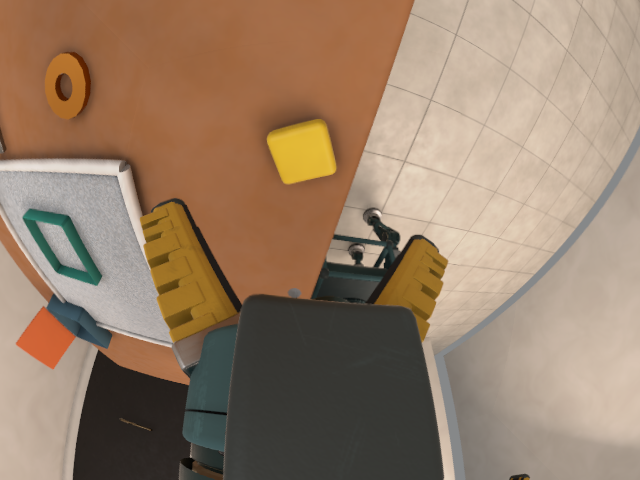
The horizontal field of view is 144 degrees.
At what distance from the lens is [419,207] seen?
1.23 m

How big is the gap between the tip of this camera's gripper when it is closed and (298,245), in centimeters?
15.9

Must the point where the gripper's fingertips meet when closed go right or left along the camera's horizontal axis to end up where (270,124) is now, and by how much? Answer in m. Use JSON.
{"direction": "left", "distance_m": 0.029}

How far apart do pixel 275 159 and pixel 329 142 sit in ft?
0.15

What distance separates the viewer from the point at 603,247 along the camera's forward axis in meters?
1.15

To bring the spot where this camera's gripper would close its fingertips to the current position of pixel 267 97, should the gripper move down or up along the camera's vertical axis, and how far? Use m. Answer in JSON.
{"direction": "up", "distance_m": 0.108}

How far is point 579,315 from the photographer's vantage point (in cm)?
130.1

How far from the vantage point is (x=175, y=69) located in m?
0.14

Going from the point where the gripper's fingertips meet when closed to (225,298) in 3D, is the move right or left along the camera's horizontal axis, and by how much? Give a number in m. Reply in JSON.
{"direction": "left", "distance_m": 0.021}

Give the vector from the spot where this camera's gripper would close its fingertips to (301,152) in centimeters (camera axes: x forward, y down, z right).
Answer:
(5.9, -6.6, -0.3)

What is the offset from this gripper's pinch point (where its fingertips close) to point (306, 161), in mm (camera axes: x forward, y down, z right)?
(65, -61, 0)

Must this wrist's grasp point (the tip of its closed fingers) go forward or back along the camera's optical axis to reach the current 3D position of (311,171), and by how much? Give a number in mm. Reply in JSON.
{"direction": "forward", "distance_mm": 71}

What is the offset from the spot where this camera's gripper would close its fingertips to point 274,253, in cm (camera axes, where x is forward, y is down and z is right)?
(16.7, 1.7, -4.3)

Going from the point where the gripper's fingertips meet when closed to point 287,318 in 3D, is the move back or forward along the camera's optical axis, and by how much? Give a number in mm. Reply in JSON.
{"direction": "back", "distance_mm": 93}

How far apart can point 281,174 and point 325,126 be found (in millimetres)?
54

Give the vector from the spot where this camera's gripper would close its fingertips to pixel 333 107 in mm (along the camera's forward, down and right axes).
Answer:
(50, -102, 22)

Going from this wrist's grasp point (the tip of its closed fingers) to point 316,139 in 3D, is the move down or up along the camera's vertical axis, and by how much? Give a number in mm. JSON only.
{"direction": "up", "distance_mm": 74}

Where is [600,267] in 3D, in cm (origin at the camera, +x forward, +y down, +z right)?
(116.6, 22.7, 231.9)

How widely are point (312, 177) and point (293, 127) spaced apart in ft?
0.15

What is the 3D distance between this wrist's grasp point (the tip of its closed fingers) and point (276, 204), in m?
0.12
